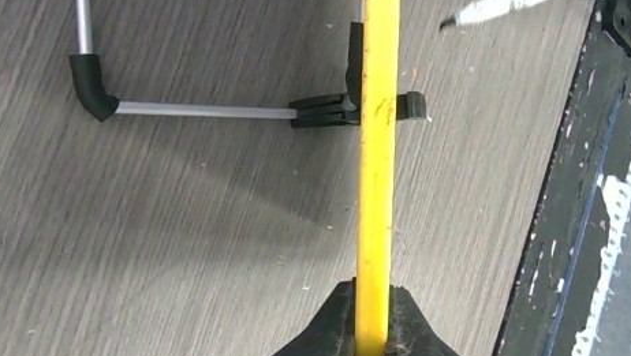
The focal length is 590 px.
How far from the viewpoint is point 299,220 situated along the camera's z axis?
30.6cm

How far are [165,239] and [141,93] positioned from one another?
6.3 centimetres

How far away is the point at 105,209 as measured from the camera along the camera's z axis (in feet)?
0.830

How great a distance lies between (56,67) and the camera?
24.1 centimetres

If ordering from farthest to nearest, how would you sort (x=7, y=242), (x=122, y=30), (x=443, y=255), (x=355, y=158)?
1. (x=443, y=255)
2. (x=355, y=158)
3. (x=122, y=30)
4. (x=7, y=242)

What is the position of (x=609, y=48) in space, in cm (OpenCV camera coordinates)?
(24.1, -10.7, 46.9)

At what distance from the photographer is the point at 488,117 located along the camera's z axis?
387 mm

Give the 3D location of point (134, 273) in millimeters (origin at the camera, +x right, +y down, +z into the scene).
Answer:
(-77, 42, 260)

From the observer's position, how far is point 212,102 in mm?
277

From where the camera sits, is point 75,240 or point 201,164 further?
point 201,164

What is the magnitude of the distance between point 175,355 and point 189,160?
8.9 centimetres

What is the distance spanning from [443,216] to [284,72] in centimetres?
14.0

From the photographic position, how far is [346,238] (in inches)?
12.75

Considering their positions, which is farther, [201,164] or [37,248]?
[201,164]

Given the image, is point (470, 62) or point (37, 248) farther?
point (470, 62)

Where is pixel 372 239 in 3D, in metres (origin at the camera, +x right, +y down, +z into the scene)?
(0.010, 0.011, 0.102)

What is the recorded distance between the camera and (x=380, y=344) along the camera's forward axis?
0.101m

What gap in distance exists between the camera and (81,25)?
245mm

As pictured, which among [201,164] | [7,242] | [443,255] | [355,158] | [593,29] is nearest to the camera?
[7,242]

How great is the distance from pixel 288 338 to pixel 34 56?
0.565 feet

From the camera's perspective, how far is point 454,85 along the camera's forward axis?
1.205 feet

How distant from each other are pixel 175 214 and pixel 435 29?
7.50 inches

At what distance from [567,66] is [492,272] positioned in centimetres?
16.9
